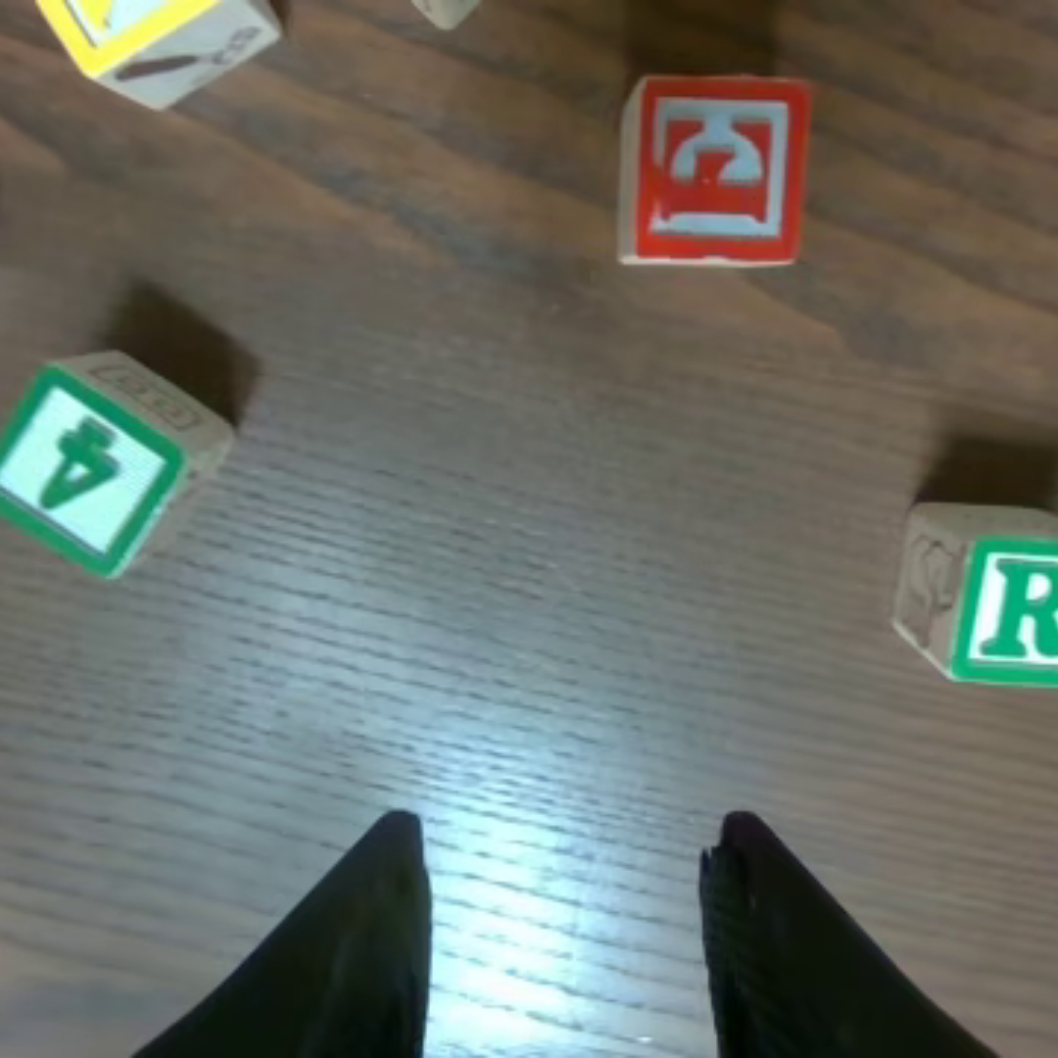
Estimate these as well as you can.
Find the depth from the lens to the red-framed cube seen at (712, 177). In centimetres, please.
16.3
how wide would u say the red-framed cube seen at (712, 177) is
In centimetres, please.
3.1
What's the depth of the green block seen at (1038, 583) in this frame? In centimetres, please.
18.3
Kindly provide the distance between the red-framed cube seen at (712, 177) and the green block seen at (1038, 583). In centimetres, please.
9.9
